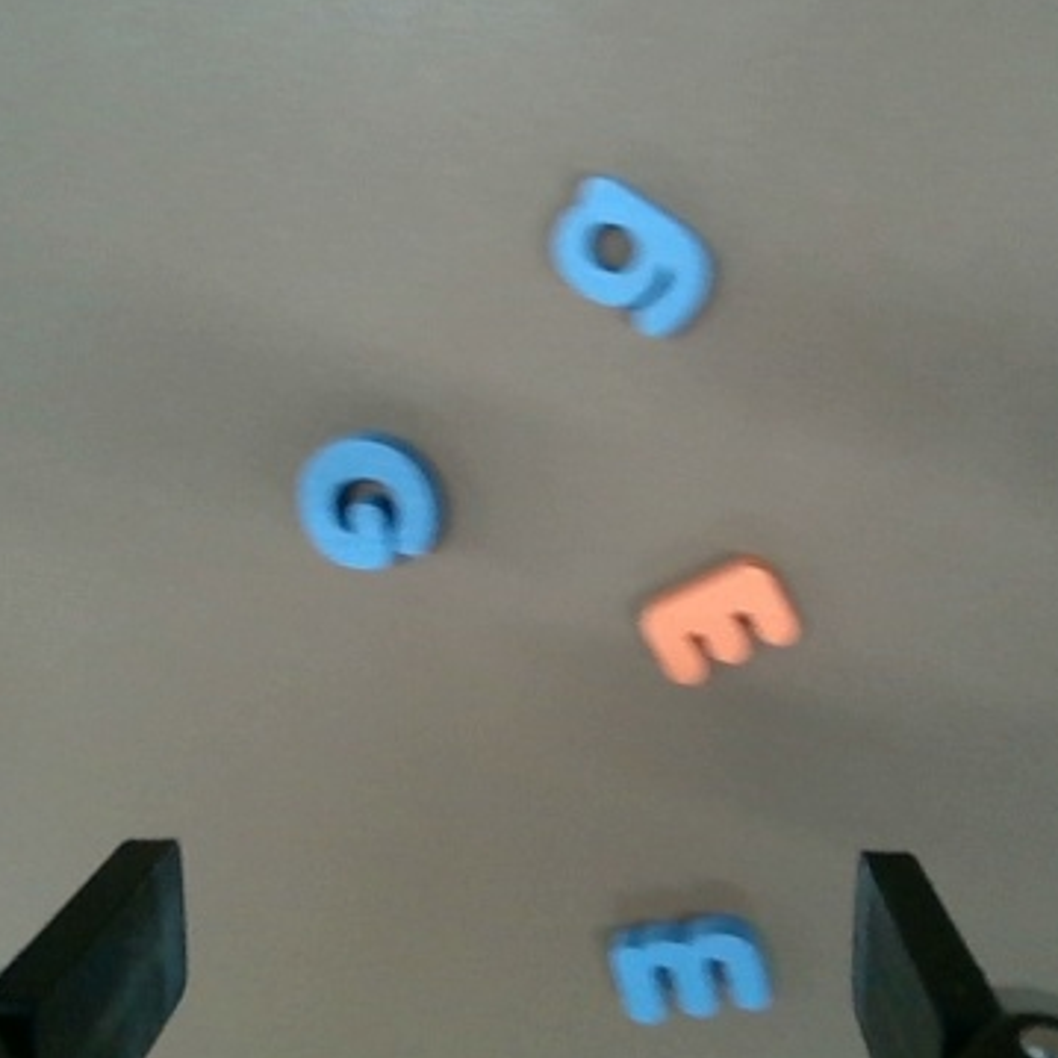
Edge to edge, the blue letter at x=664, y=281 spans two centimetres.
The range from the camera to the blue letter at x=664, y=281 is twenty-five centimetres.
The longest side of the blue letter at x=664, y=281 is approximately four centimetres.
